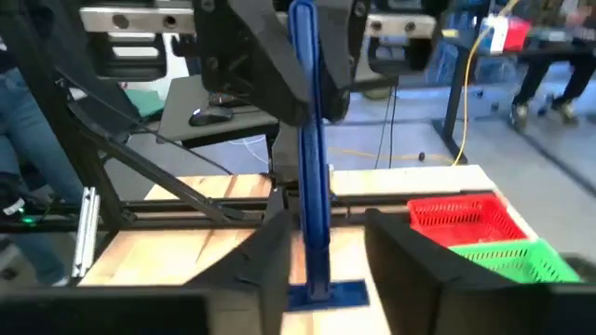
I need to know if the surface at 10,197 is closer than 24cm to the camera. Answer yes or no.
No

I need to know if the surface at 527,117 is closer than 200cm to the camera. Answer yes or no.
No

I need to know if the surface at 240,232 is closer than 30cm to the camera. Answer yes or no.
No

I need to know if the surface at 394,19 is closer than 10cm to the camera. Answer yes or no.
No

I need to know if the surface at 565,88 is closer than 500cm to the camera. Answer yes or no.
Yes

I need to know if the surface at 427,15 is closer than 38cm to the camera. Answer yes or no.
Yes

